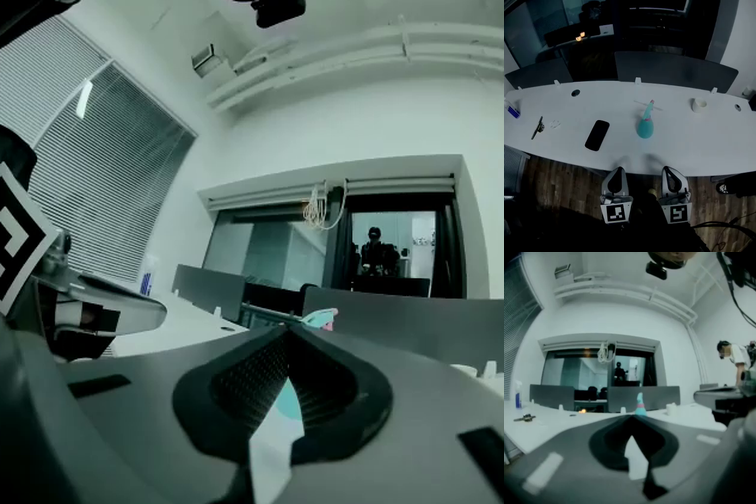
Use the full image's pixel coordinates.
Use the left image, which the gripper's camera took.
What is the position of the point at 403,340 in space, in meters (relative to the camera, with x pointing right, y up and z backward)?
(0.459, -0.295, -0.421)

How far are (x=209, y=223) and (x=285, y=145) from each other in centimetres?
119.7

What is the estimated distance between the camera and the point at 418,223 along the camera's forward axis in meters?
0.915

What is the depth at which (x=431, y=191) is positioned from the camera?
70.6 cm

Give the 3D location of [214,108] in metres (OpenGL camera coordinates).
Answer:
(-0.524, 1.698, -1.813)

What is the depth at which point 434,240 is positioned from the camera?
0.831 m

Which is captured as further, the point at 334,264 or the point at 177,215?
the point at 177,215

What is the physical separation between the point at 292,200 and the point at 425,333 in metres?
1.160

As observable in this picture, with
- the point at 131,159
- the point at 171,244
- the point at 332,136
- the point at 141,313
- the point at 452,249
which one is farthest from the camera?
the point at 171,244

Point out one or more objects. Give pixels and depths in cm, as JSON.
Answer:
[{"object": "spray bottle", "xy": [319, 319], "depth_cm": 31.1}]

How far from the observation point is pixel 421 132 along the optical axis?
63.5 centimetres

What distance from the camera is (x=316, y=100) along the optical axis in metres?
1.280

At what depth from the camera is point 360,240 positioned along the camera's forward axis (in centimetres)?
115.1

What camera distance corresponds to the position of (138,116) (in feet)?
4.254

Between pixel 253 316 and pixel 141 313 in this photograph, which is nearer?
pixel 141 313

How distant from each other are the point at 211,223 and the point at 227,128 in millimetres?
1248

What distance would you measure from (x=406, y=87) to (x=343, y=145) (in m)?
0.854

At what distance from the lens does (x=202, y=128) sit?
70.60 inches
